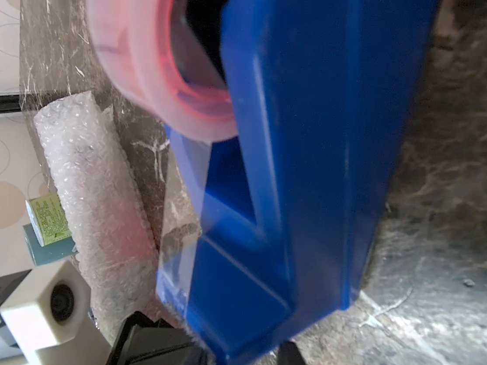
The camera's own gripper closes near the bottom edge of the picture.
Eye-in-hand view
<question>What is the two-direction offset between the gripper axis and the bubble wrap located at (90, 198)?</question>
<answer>Left by 132 mm / down by 30 mm</answer>
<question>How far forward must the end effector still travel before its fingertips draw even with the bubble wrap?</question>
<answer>About 158 mm</answer>
